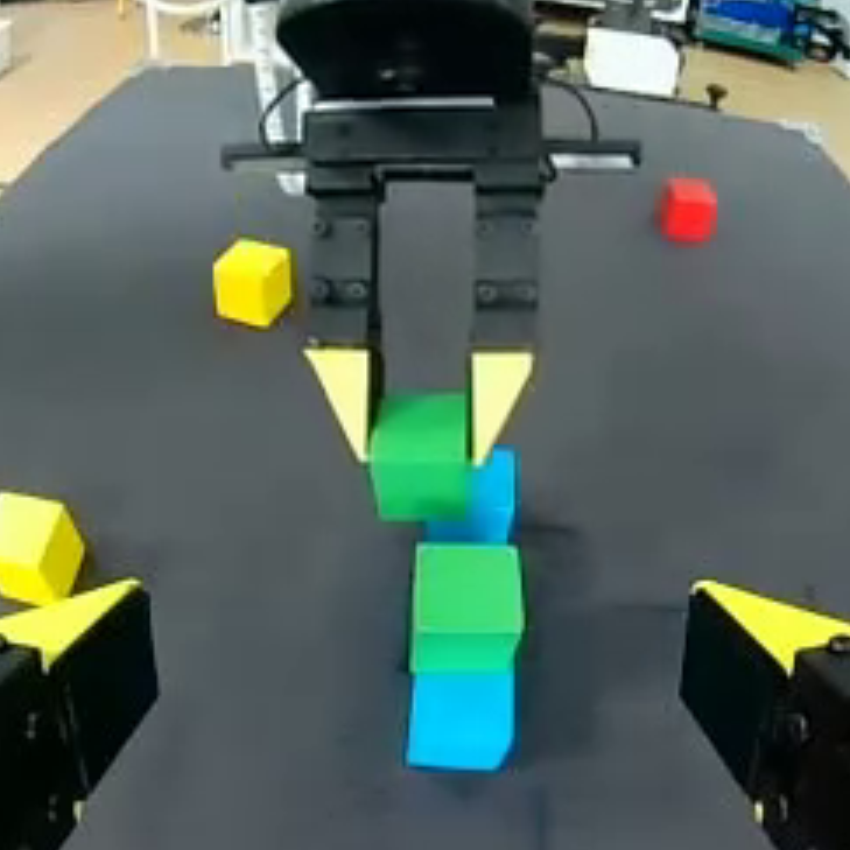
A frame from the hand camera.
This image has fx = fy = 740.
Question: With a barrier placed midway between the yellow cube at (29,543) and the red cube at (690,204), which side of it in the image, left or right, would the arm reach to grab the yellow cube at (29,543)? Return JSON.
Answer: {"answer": "left"}

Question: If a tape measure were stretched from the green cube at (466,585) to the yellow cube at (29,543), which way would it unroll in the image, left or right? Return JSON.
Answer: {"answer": "left"}

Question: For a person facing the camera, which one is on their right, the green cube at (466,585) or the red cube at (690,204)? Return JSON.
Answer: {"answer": "the green cube"}

